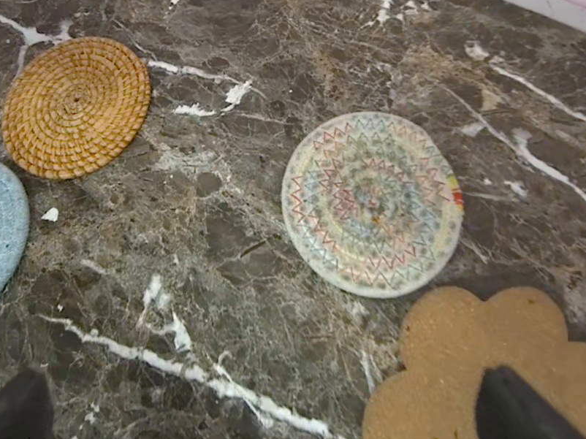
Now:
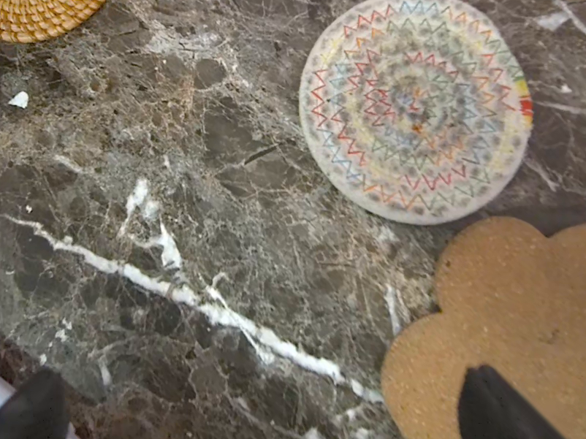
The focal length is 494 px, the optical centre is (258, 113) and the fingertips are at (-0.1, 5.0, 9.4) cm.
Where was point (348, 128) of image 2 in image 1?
[321, 222]
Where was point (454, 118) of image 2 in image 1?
[403, 210]
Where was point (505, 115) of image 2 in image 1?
[442, 204]
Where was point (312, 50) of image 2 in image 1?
[289, 161]
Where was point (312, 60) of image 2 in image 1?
[290, 169]
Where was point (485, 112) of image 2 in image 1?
[427, 203]
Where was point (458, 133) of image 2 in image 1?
[407, 221]
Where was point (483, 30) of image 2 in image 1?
[420, 139]
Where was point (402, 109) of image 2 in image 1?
[363, 204]
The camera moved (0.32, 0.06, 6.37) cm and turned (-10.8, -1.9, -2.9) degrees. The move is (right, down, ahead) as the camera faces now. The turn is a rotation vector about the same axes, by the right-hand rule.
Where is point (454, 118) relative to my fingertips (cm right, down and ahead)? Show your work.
Match in image 1: (403, 210)
Lens distortion: small
Without the rotation = (403, 210) rotated by (10.8, 1.9, 2.9) degrees = (415, 124)
Disparity in x = 415 - 454 = -39 px
Pixels from centre = 415 - 258 = 157 px
Depth = (focal length × move right - pixels from centre × move ahead) / disparity = (494 × 0.32 - 157 × 6.37) / (-39) = (158.08 - 1000.09) / (-39) = -842.01 / (-39) = 21.6 cm
Right of the camera = (x - centre x) × depth / focal length = (454 - 258) × 21.6 / 494 = 8.6 cm
Down from the camera = (y - centre y) × depth / focal length = (118 - 113) × 21.6 / 494 = 0.2 cm
From the fingertips = (right, down, depth) - fingertips = (8.6, 0.2, 21.6) - (-0.1, 5.0, 9.4) = (8.7, -4.8, 12.2) cm
Would the fingertips close on that exact spot? no
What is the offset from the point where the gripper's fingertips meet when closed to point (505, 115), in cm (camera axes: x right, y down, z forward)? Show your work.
Match in image 1: (442, 204)
Lens distortion: small
Without the rotation = (442, 204) rotated by (10.8, 1.9, 2.9) degrees = (455, 120)
Disparity in x = 455 - 505 = -50 px
Pixels from centre = 455 - 258 = 197 px
Depth = (focal length × move right - pixels from centre × move ahead) / disparity = (494 × 0.32 - 197 × 6.37) / (-50) = (158.08 - 1254.89) / (-50) = -1096.81 / (-50) = 21.9 cm
Right of the camera = (x - centre x) × depth / focal length = (505 - 258) × 21.9 / 494 = 10.9 cm
Down from the camera = (y - centre y) × depth / focal length = (115 - 113) × 21.9 / 494 = 0.1 cm
From the fingertips = (right, down, depth) - fingertips = (10.9, 0.1, 21.9) - (-0.1, 5.0, 9.4) = (11.0, -4.9, 12.5) cm
Would the fingertips close on that exact spot? no
